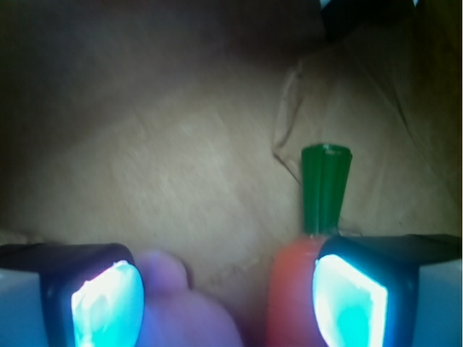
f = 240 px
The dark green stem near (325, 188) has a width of 1.7 centimetres.
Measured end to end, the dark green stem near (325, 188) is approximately 3.5 centimetres.
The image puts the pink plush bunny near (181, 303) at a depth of 8.5 centimetres.
